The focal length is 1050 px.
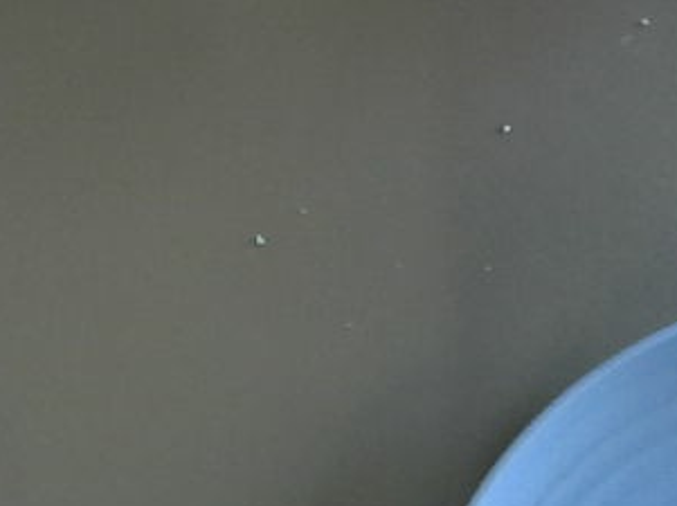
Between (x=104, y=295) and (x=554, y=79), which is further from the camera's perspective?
(x=554, y=79)

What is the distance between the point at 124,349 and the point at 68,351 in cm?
1.5

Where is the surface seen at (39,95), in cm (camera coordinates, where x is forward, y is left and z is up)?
(28.0, 8.0, 4.2)

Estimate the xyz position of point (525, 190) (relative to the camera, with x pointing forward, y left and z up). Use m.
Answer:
(0.290, -0.050, 0.017)

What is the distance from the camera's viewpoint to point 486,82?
0.960 ft

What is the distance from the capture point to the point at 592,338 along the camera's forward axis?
0.287m

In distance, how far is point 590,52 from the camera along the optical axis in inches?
11.68

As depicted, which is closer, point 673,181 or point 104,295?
point 104,295

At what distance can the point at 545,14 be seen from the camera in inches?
11.69

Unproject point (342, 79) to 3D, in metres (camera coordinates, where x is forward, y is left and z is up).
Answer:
(0.289, -0.001, 0.047)

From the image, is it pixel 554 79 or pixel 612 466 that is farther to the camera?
pixel 554 79

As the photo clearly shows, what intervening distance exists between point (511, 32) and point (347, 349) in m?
0.098

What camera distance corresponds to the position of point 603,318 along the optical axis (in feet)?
0.946

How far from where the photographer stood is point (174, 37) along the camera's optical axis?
285 millimetres

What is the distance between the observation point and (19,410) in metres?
0.268

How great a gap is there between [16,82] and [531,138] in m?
0.139

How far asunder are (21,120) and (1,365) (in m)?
0.065

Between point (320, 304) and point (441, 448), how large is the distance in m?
0.051

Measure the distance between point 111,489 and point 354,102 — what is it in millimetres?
122

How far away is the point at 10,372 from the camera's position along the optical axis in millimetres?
269

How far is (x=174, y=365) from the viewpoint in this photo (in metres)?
0.274
